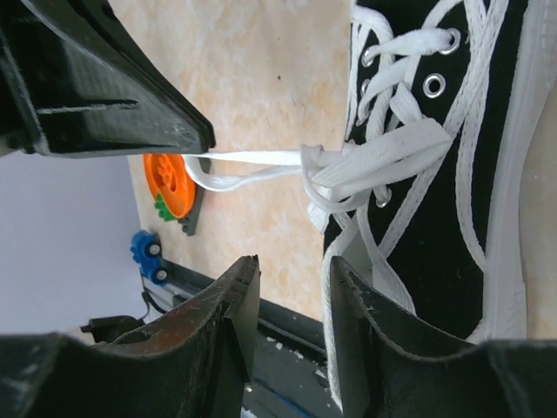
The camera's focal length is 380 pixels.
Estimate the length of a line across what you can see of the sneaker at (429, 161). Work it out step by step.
Physical span ≈ 14.9 cm
Edges: (351, 39), (526, 312)
Span in the image = √((526 - 351)² + (312 - 39)²) = 324 px
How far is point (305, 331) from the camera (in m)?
0.340
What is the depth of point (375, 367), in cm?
6.3
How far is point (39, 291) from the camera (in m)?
0.664
